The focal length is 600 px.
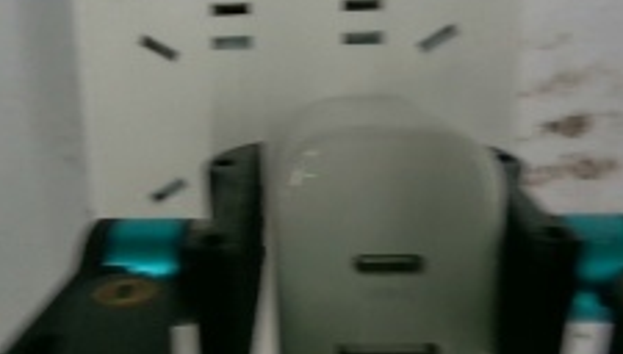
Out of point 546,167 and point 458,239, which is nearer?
point 458,239

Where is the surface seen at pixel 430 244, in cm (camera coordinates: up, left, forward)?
(-0.9, -1.6, 8.2)

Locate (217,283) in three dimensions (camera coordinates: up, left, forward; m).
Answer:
(-0.014, 0.012, 0.077)

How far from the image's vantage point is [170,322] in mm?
65

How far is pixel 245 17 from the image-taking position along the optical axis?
112 mm

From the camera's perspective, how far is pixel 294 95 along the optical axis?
115 mm

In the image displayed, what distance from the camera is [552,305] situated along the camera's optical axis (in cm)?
7.7

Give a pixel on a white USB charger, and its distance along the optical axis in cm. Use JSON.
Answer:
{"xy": [383, 294], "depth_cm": 8.4}

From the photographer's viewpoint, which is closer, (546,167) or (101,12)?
(101,12)

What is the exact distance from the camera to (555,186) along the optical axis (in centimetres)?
14.9

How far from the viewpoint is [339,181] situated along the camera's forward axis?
0.266 ft

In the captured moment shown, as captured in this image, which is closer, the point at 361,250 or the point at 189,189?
the point at 361,250

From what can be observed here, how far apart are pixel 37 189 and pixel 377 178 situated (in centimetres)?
10.4

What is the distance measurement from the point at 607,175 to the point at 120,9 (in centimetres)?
11.9

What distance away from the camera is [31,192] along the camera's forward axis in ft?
0.490

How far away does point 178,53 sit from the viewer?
11.4 cm
